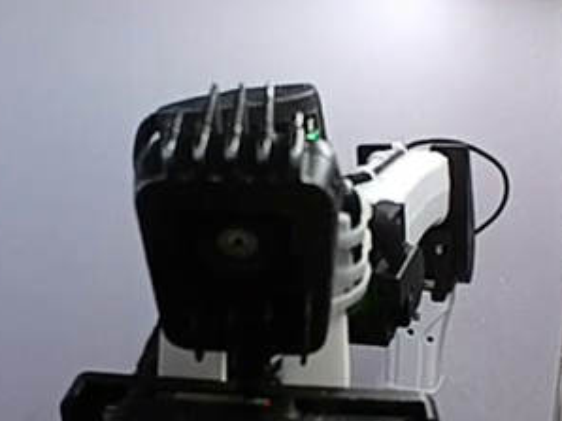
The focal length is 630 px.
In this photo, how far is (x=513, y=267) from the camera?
0.780 m

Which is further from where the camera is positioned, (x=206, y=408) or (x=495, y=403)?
(x=495, y=403)

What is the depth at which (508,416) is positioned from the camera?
2.571 ft

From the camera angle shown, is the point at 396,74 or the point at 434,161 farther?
the point at 396,74

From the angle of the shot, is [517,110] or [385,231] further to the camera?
[517,110]

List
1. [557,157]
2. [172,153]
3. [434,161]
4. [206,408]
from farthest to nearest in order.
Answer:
[557,157]
[434,161]
[206,408]
[172,153]

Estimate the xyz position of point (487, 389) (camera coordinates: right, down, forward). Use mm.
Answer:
(276, 229, 785)

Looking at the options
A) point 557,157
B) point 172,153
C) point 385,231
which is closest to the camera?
point 172,153

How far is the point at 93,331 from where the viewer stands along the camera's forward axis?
813 mm

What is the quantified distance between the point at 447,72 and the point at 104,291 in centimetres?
52.8

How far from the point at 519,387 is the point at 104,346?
0.561m

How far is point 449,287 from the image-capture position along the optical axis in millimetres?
525

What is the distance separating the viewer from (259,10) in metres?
0.793

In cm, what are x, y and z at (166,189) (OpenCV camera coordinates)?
(-1.9, -0.4, 10.8)

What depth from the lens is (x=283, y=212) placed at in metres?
0.110

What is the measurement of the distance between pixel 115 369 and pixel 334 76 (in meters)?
0.479

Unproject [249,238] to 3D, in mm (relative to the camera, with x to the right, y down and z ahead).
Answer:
(-6, 5, 116)

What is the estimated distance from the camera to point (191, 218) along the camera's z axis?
11.2cm

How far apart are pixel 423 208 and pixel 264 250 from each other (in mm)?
320

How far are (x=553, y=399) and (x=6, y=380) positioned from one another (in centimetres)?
76.7

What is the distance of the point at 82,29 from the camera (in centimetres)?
80.6

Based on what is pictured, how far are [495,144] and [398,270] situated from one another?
0.549 meters

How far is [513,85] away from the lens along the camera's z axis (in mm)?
776
